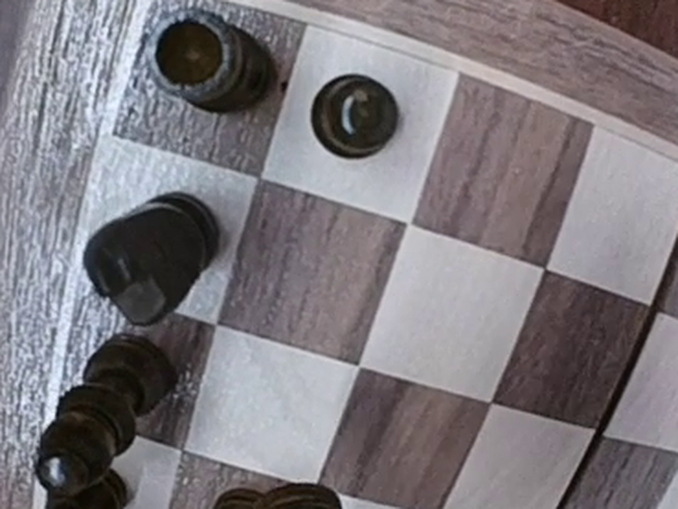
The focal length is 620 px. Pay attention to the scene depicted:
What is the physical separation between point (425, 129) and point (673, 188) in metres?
0.06

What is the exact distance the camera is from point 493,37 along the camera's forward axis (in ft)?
0.37

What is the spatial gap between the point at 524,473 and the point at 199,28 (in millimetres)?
113

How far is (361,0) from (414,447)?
0.09 m

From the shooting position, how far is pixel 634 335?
4.94 inches

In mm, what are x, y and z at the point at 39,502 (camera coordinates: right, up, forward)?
(-72, -60, 130)

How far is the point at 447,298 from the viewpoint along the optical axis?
122mm

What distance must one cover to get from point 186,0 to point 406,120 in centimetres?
4.7

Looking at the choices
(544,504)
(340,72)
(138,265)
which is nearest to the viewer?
(138,265)

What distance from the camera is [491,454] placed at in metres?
0.13

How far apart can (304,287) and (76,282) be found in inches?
1.84

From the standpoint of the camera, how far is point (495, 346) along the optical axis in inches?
4.92

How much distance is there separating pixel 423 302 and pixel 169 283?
0.05 m

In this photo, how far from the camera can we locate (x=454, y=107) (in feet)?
0.38

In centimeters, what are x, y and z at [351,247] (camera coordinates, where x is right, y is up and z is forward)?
(0.2, 0.1, 12.0)

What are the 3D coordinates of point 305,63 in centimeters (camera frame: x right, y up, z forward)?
(-0.6, 3.5, 11.2)

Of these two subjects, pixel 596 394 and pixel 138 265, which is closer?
pixel 138 265

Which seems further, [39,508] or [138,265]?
[39,508]

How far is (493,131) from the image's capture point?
4.56 inches

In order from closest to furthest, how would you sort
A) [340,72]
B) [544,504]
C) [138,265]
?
1. [138,265]
2. [340,72]
3. [544,504]

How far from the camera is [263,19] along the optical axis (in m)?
0.11

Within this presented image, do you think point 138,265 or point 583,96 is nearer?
point 138,265

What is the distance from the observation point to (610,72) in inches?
4.48
